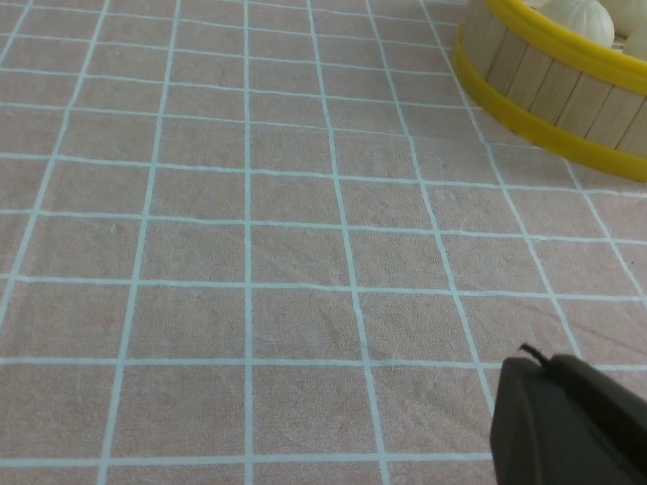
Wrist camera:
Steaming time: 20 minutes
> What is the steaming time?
20 minutes
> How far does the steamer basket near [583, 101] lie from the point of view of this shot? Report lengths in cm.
Roughly 35.6 cm
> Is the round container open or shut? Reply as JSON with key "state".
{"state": "open"}
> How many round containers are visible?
Just one
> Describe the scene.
A brownish-pink surface with a pale blue-green grid fills most of the view. At the upper right is a round container with yellow rims and light slatted sides, holding pale, rounded, bun-like items. Part of a dark gripper shows at the lower right.
